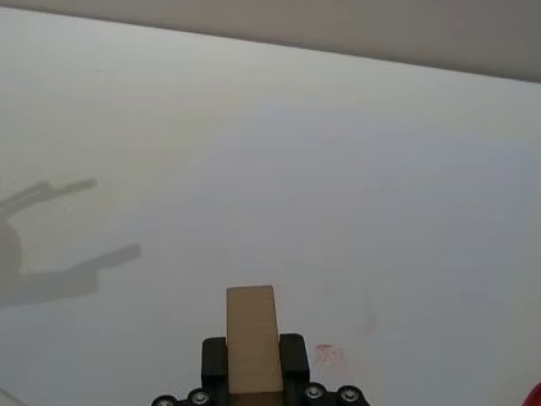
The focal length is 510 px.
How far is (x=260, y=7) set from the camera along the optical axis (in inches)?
20.42

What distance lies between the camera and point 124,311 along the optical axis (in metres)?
0.23

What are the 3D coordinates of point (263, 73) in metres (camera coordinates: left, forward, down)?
(0.007, 0.463, -0.117)

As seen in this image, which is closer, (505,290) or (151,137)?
(505,290)

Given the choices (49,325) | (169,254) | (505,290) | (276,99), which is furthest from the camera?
(276,99)

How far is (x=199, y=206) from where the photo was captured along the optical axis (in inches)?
11.92

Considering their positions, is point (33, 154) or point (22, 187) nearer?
point (22, 187)

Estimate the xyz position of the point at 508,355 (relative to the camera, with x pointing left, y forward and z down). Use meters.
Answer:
(-0.100, 0.215, 0.064)

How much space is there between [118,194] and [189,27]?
0.32 meters

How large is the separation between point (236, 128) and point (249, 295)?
21.4 centimetres

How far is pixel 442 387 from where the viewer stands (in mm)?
202

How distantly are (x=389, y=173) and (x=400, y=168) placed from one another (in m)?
0.01

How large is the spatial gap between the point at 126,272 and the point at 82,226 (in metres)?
0.05

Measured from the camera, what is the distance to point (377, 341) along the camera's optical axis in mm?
221

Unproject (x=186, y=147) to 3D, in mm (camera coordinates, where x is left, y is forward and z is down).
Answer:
(60, 358, -39)

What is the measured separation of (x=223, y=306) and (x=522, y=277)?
146mm

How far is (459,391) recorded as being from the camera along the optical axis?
20.1 cm

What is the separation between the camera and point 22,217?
0.29 m

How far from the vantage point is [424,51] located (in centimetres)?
46.6

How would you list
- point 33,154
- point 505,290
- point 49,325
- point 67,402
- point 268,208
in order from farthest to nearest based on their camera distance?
point 33,154, point 268,208, point 505,290, point 49,325, point 67,402

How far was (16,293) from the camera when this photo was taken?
24.1cm

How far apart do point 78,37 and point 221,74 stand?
0.21 m

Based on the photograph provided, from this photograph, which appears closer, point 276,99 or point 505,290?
point 505,290
